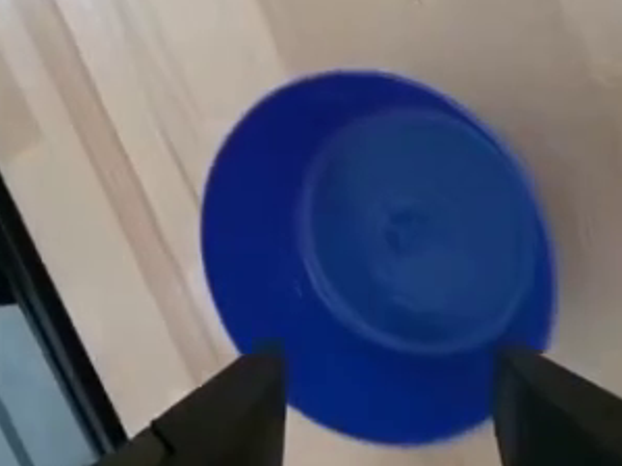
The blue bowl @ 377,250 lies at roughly 24.3 centimetres from the camera.
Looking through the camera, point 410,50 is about 22.4 centimetres away.
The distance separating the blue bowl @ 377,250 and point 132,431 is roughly 18.7 centimetres.
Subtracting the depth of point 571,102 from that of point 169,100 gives 8.0 centimetres.
